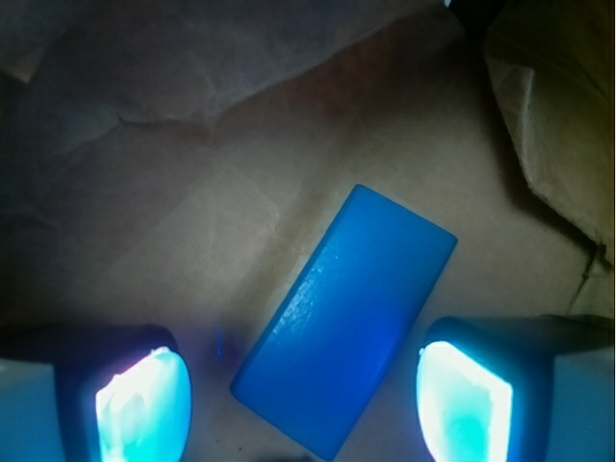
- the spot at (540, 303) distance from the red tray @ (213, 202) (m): Red tray not visible.
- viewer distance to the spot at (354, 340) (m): 0.075
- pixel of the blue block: (346, 319)
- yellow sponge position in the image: Not in view.
